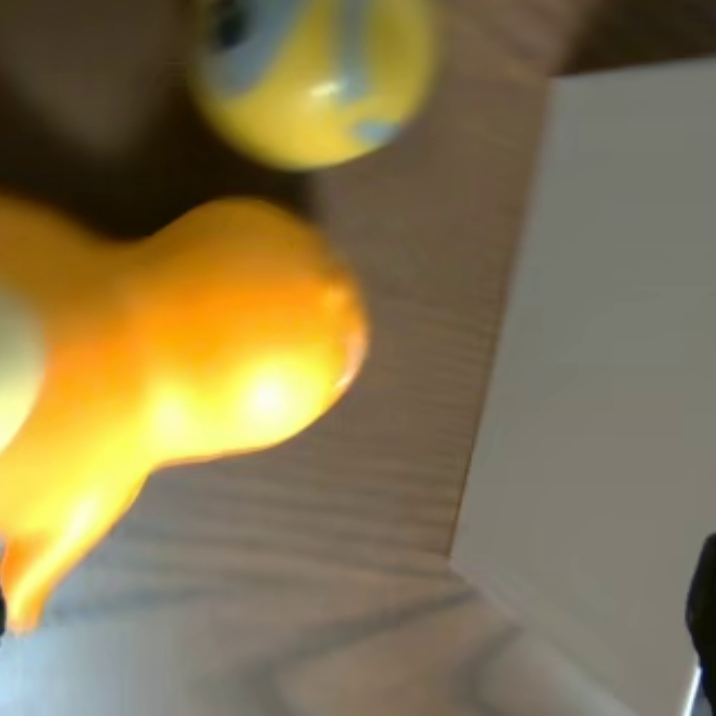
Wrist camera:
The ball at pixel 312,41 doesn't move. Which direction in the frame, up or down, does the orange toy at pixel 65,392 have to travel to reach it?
Up.
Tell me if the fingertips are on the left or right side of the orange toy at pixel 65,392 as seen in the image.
Right.
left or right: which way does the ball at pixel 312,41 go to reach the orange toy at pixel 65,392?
Left.
